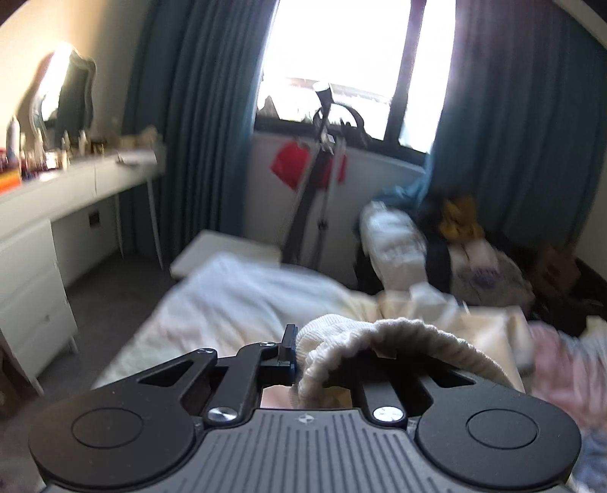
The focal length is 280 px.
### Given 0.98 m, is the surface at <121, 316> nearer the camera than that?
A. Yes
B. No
B

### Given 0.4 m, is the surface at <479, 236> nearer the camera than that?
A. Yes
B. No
B

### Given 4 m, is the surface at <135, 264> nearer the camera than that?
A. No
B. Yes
B

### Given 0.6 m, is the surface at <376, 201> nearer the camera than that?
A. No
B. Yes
A

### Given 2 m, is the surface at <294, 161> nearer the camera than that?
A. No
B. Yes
B

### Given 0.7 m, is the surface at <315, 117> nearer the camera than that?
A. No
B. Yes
A

